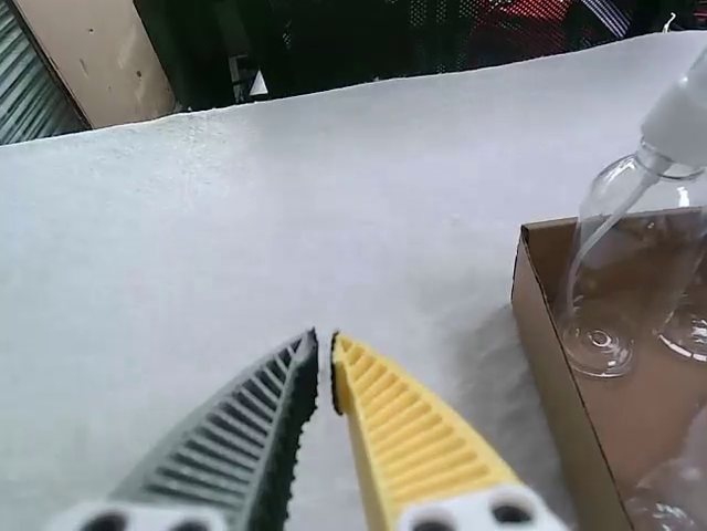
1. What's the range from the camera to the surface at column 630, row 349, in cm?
~22.2 cm
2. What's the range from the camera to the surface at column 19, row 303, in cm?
~29.9 cm
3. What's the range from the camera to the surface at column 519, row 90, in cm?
~41.1 cm
